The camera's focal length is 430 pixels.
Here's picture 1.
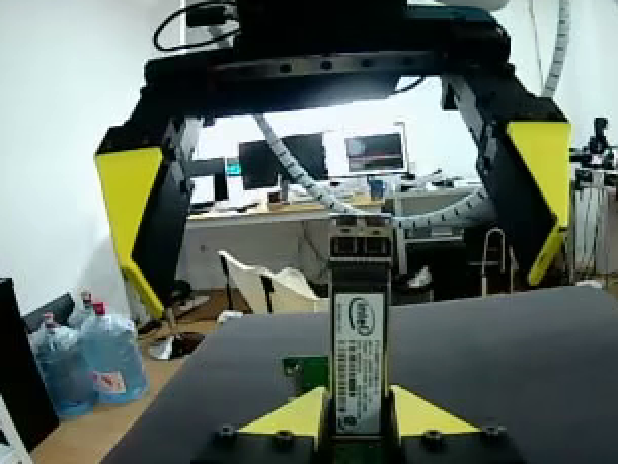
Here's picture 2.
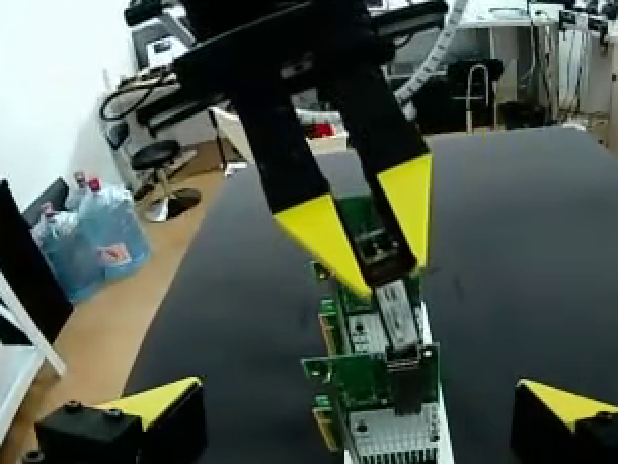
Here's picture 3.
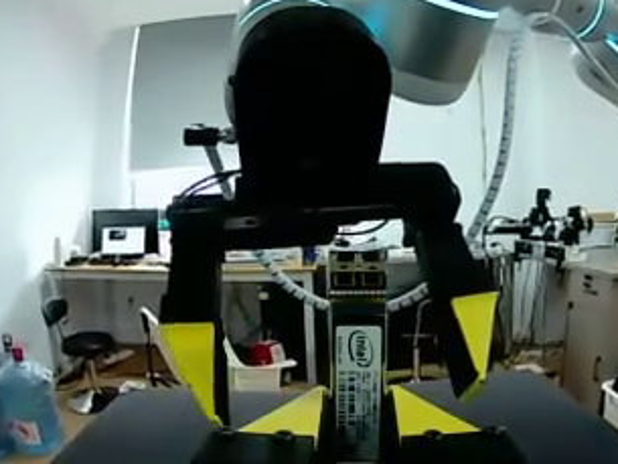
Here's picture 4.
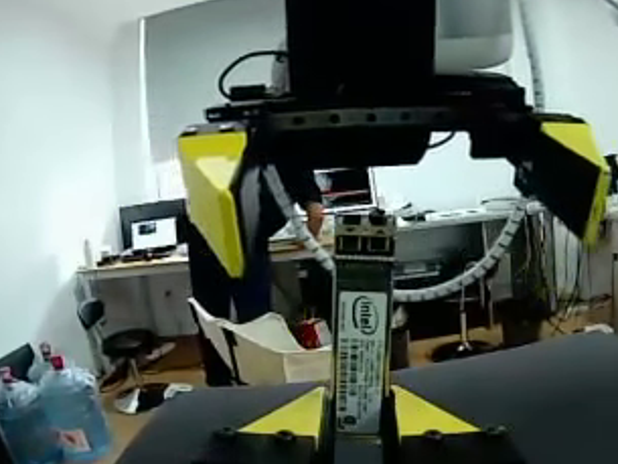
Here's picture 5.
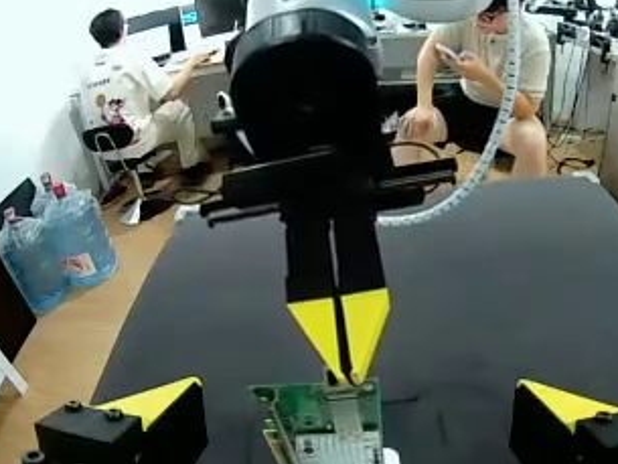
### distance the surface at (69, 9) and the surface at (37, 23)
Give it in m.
0.36

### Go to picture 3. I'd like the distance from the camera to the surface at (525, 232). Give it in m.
2.24

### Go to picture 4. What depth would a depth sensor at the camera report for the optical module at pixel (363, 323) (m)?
0.10

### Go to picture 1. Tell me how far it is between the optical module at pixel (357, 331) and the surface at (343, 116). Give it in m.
3.04

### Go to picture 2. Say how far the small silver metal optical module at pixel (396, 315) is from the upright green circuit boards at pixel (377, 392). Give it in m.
0.06

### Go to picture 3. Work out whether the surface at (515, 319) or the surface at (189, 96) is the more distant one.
surface at (189, 96)

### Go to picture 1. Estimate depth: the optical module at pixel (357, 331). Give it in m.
0.10

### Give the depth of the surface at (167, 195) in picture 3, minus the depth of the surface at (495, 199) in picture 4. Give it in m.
0.42

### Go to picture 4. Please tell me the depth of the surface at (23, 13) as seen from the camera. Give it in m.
1.98

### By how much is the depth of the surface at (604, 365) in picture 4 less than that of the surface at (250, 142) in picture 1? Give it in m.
2.48

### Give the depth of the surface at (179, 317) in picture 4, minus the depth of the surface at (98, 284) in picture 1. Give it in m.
0.67

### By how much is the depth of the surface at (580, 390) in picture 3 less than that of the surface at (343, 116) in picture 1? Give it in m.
1.35

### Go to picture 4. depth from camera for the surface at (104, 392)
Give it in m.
2.35

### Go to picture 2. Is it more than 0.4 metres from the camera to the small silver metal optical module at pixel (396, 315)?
No

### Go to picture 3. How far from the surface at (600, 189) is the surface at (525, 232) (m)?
1.18

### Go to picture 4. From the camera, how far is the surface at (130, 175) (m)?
3.15

